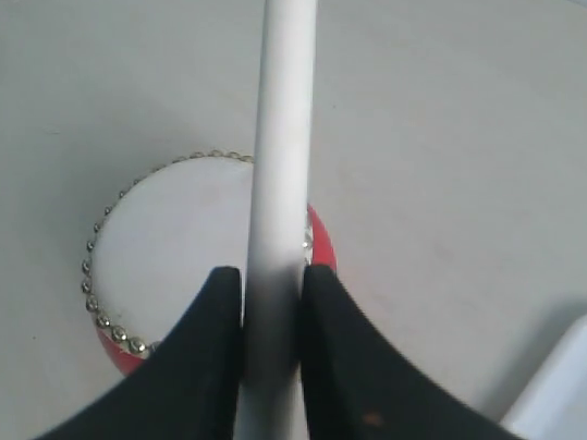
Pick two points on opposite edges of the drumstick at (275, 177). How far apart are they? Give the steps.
Physical size ≈ 1.1 cm
Opposite edges: (254, 176), (307, 180)
Size in pixels = sqrt((307 - 254)^2 + (180 - 176)^2) = 53 px
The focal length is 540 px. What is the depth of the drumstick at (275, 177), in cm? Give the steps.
Distance = focal length * physical size / size in pixels = 540 * 1.1 / 53 = 11.2 cm
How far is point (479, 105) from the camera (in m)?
0.45
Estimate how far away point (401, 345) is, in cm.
33.5
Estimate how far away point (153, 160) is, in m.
0.48
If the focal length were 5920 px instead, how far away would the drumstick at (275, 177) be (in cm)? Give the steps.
Distance = focal length * physical size / size in pixels = 5920 * 1.1 / 53 = 122.9 cm
